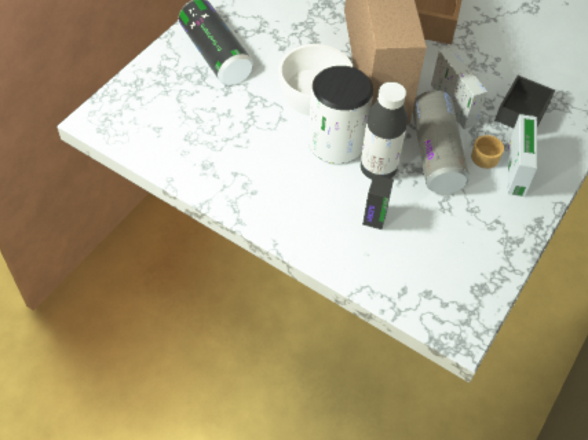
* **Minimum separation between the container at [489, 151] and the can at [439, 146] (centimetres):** 1.8
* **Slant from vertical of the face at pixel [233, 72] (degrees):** 1
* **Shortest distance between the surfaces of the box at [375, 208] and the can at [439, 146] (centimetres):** 5.5
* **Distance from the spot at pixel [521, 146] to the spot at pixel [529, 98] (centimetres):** 15.3
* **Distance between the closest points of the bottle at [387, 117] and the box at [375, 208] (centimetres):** 4.2
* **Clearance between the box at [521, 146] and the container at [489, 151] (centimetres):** 1.1
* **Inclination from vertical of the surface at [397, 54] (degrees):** 2
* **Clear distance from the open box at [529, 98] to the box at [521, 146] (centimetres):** 2.2
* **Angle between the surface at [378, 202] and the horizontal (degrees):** 89
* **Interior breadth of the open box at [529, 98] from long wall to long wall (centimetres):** 4.7
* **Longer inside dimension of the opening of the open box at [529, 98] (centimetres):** 6.3
